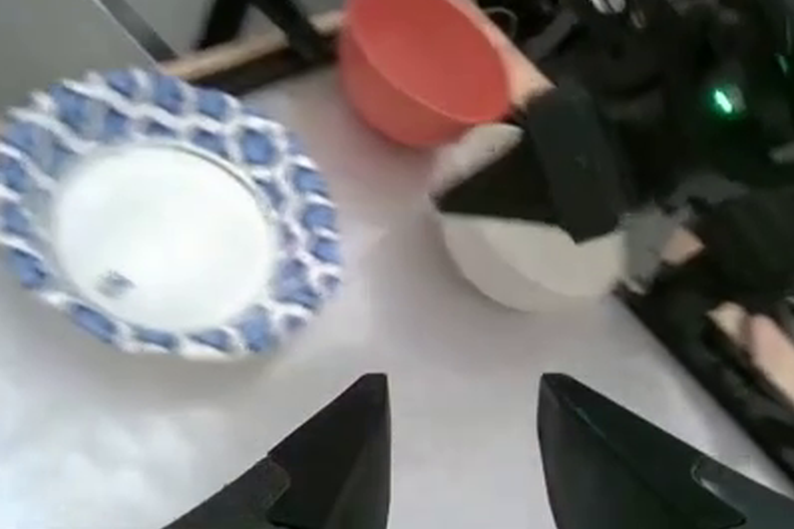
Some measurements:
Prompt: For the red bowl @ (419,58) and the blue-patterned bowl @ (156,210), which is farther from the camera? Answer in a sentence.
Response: Comparing how far the red bowl @ (419,58) and the blue-patterned bowl @ (156,210) are from the camera, the farther is the red bowl.

